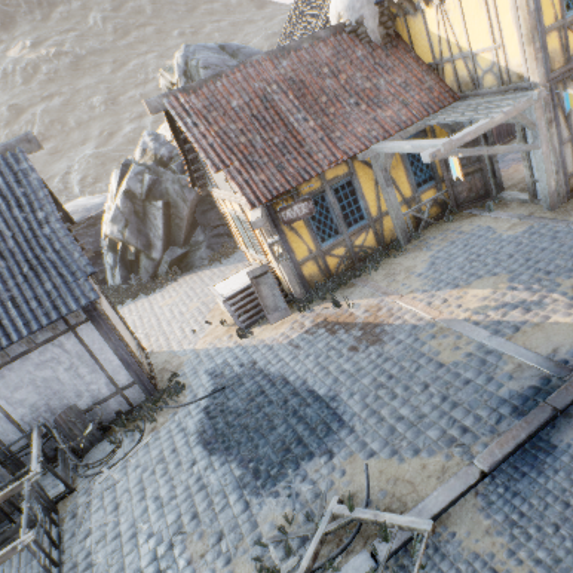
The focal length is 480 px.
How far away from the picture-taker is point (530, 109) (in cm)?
1040

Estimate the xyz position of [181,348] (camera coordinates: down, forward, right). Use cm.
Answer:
(174, 1358, -281)

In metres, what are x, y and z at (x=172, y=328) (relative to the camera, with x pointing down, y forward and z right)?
(1.34, 15.12, -3.39)

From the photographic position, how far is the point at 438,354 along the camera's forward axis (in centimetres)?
845

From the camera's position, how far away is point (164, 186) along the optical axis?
2019 cm

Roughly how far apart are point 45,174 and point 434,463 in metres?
58.7

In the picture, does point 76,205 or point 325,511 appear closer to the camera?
point 325,511

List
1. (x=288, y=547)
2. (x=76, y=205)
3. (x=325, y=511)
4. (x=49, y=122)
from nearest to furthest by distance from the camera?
(x=288, y=547) → (x=325, y=511) → (x=76, y=205) → (x=49, y=122)

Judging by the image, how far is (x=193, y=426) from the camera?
9.92 m

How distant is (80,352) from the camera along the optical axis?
35.5 ft

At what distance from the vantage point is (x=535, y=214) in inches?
453

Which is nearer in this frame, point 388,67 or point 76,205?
point 388,67

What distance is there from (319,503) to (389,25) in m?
12.7

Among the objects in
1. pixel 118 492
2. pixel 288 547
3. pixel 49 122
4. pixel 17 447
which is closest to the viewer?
pixel 288 547

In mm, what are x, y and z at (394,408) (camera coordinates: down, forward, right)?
(2066, 7735, 1833)

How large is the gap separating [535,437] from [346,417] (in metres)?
3.10

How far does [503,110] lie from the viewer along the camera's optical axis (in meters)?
10.1

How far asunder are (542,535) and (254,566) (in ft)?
12.2

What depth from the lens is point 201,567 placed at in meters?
6.74

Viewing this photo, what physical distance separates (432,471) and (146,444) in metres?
6.22

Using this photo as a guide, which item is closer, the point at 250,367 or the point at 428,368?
the point at 428,368

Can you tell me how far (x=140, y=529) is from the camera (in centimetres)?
798

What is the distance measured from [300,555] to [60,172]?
56866mm
